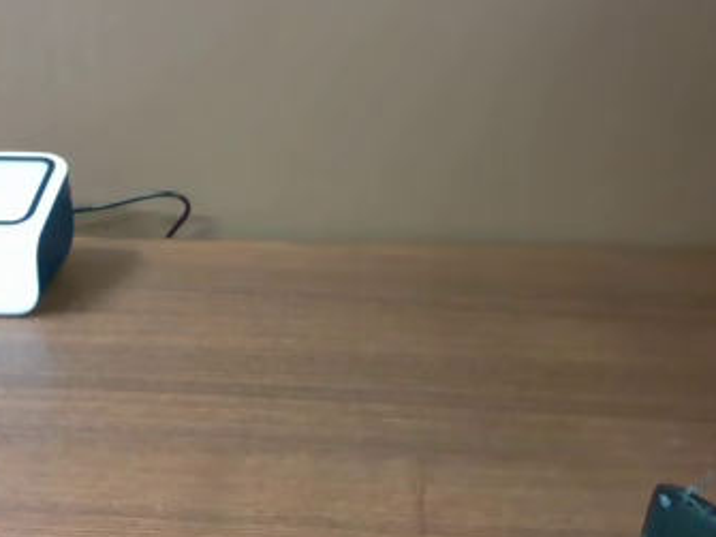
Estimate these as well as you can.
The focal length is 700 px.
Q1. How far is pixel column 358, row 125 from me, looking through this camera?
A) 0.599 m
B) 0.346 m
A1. A) 0.599 m

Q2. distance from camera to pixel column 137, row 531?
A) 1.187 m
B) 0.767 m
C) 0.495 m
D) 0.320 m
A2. D) 0.320 m

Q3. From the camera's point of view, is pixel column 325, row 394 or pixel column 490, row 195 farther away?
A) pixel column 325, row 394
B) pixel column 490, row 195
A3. B) pixel column 490, row 195

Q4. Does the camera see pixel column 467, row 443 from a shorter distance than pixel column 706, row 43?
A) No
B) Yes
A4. B) Yes

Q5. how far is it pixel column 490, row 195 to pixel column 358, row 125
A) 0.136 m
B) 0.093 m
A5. A) 0.136 m

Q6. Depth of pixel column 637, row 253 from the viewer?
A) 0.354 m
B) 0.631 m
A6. B) 0.631 m

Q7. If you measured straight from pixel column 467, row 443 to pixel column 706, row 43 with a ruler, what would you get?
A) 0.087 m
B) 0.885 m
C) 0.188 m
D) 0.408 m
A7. D) 0.408 m

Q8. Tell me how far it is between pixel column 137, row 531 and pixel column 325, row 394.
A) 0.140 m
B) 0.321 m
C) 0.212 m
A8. A) 0.140 m

